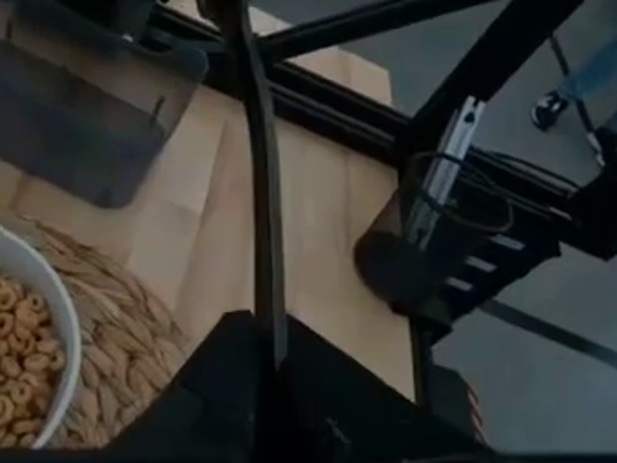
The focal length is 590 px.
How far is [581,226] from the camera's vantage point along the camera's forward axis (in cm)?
73.1

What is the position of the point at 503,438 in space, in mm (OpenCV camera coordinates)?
(524, 566, 1701)

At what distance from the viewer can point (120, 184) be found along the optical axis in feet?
1.369

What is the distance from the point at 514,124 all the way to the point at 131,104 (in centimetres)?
275.9

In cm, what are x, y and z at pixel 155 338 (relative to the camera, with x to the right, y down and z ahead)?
(-10.2, 7.1, 37.8)

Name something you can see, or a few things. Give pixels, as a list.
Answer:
- dark grey plastic bin (53, 88)

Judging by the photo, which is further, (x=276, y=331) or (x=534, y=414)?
(x=534, y=414)

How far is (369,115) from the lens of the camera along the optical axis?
0.656 meters

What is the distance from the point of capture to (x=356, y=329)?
488 mm

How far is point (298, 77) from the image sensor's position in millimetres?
629

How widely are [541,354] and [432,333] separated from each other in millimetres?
1618

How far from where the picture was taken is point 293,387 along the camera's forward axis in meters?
0.078

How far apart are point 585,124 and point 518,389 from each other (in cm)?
199.4

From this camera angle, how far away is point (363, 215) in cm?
57.8

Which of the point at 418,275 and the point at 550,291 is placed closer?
the point at 418,275

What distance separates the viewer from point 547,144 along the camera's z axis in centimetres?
300.4

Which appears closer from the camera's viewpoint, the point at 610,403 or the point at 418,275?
the point at 418,275

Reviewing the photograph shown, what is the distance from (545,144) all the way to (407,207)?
2.648 m
